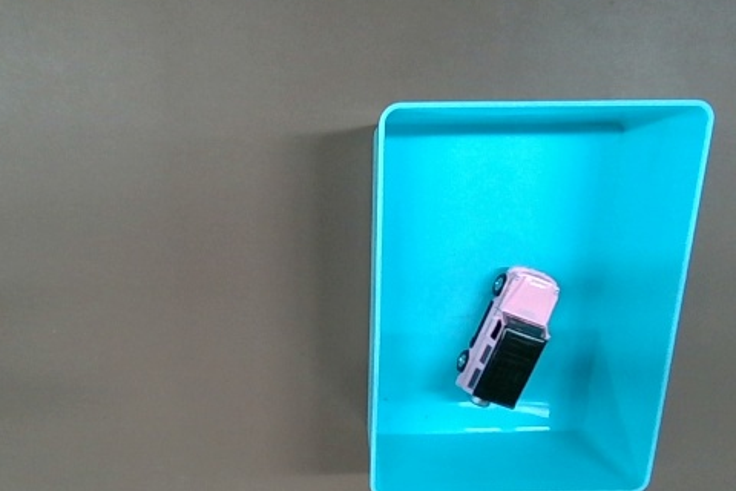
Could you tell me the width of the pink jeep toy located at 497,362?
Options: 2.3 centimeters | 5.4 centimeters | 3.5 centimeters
5.4 centimeters

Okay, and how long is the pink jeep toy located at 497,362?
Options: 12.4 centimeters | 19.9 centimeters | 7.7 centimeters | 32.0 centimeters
12.4 centimeters

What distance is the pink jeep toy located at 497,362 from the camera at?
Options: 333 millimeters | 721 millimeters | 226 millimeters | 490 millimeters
490 millimeters

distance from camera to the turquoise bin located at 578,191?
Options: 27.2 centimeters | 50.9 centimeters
50.9 centimeters

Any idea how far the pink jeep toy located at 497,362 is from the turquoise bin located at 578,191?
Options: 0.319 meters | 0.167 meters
0.167 meters

